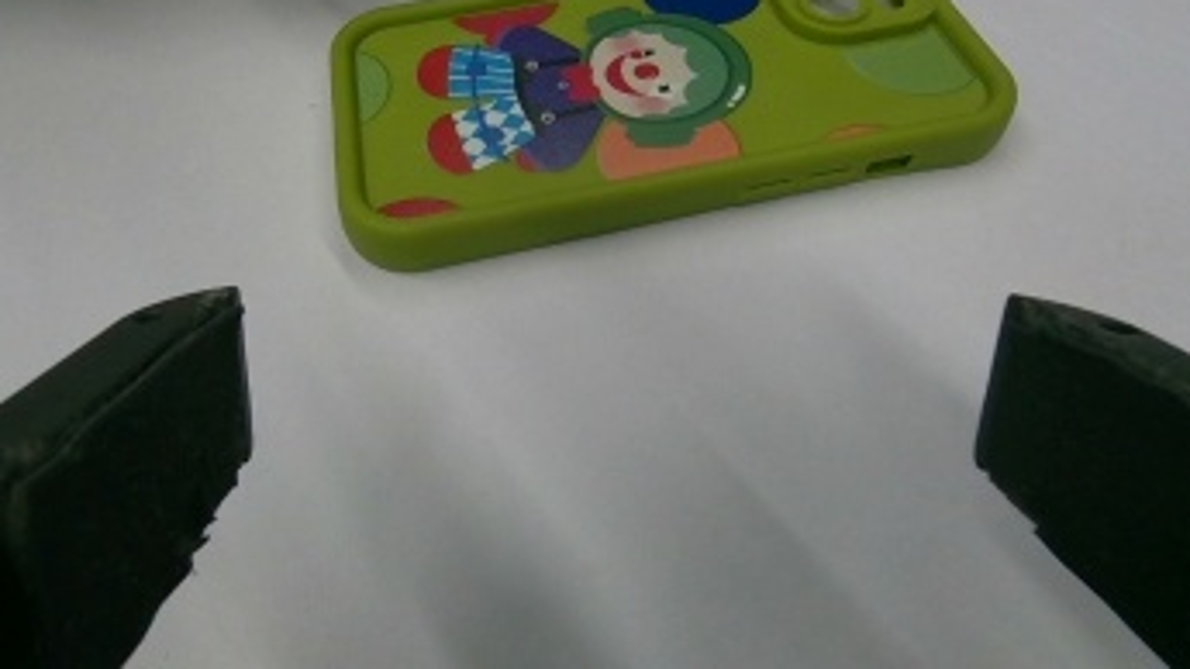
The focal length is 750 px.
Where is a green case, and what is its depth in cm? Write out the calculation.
Location: (622, 98)
Opposite edges: (339, 151), (969, 27)
Span in pixels = √((969 − 339)² + (151 − 27)²) = 642 px
Physical span ≈ 14.8 cm
Depth = focal length × physical span ÷ span in pixels = 750 × 14.8 ÷ 642 = 17.3 cm
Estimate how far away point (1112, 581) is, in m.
0.073
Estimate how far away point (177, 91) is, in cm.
19.8
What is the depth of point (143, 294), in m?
0.161
